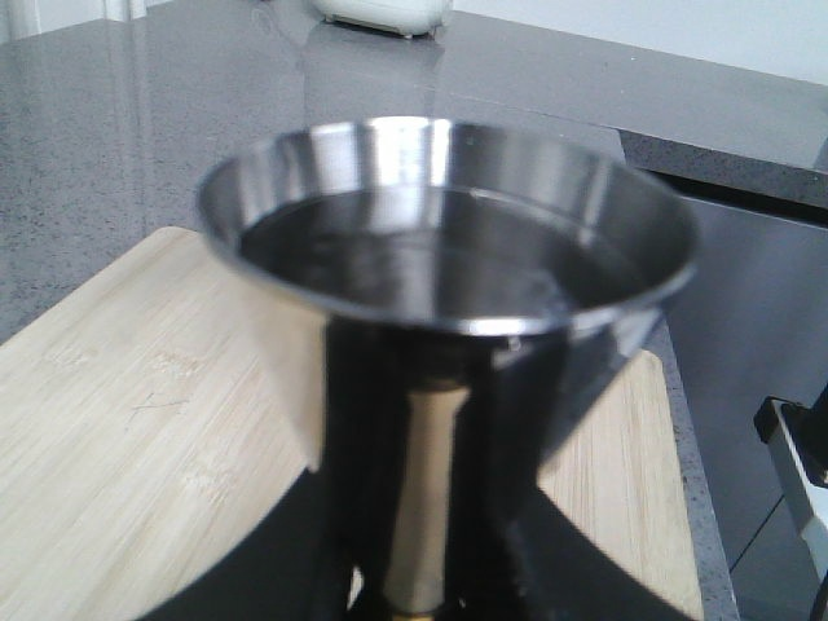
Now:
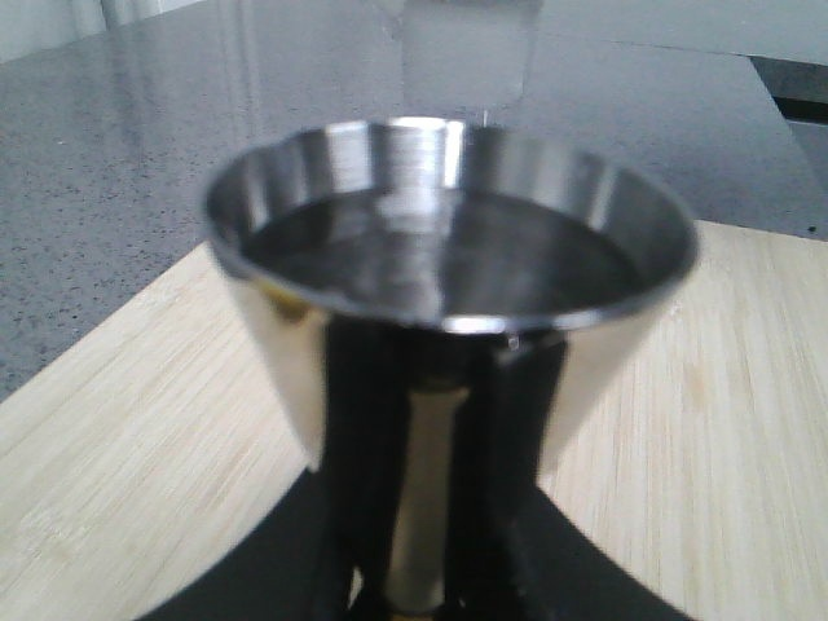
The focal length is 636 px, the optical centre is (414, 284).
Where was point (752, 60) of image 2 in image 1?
[620, 133]
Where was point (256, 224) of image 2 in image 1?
moved
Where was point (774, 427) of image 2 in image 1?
hidden
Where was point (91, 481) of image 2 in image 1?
out of view
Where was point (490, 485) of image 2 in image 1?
on the gripper
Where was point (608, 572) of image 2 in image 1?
on the gripper
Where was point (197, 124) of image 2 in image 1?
[58, 166]
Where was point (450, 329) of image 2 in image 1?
moved
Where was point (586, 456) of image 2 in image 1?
hidden
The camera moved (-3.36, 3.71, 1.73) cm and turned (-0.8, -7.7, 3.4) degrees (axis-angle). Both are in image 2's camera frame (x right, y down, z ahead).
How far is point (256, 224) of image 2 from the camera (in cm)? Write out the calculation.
Match in image 1: it moved, so can't triangulate
Depth by eye ≈ 9.2 cm
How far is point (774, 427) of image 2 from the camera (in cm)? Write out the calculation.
Match in image 1: hidden, so can't triangulate
Depth by eye ≈ 20.3 cm
